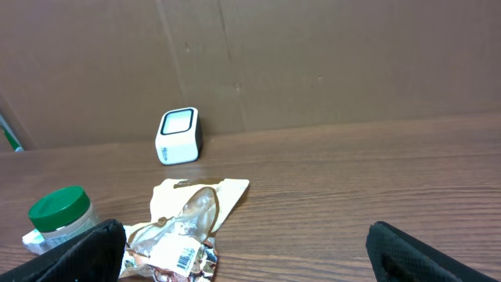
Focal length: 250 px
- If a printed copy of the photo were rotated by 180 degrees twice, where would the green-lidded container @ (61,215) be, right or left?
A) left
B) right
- A
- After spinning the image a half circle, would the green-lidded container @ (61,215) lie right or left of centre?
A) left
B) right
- B
